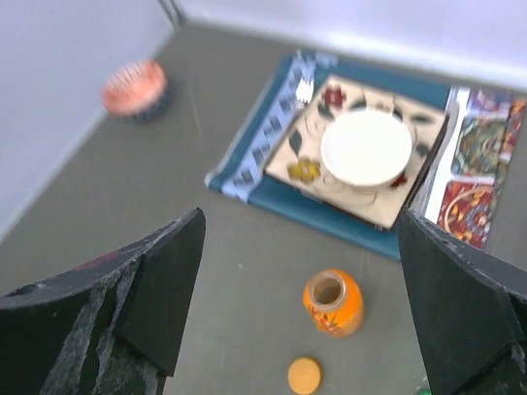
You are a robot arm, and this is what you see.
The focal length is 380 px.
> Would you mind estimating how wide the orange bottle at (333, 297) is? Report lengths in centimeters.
5.6 centimeters
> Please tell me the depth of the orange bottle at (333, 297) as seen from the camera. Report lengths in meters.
0.397 meters
